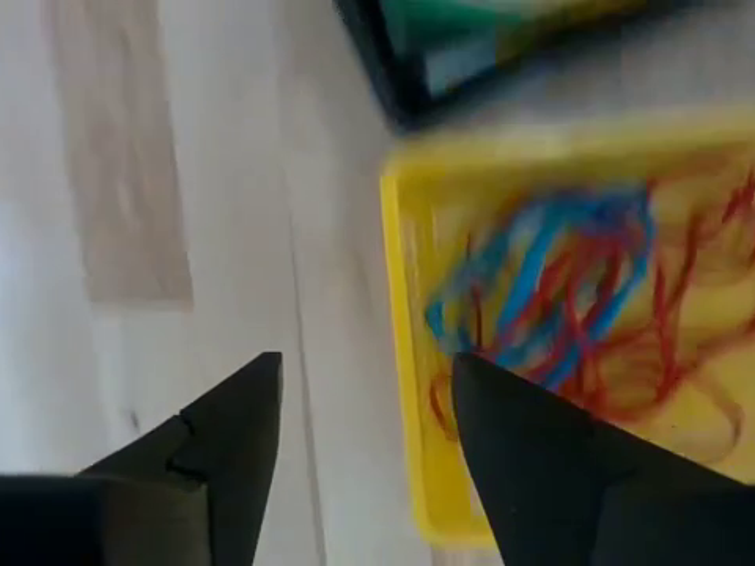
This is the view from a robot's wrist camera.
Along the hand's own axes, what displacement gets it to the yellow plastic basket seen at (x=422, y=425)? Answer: 2.0 cm right, 3.9 cm down, 3.6 cm forward.
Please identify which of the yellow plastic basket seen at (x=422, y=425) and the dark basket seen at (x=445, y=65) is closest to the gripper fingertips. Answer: The yellow plastic basket.
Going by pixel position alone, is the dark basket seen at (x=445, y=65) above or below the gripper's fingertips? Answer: Above.
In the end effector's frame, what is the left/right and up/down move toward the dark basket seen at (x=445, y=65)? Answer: 2.8 cm right, 6.4 cm up.
